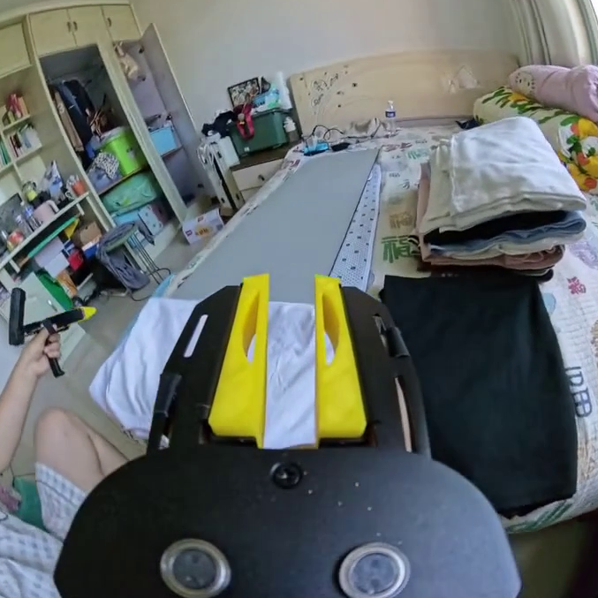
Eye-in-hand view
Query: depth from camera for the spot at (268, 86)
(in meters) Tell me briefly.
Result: The estimated depth of the spot at (268, 86) from the camera is 2.682 m.
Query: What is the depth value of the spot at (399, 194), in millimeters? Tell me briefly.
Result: Measured from the camera, the spot at (399, 194) is 1163 mm away.
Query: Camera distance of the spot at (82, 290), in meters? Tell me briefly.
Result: The estimated depth of the spot at (82, 290) from the camera is 3.052 m.
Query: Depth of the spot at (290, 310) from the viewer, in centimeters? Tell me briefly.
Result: The distance between the lens and the spot at (290, 310) is 63.4 cm.
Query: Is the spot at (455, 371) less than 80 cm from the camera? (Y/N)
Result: Y
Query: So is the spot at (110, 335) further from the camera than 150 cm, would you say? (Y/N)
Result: Y
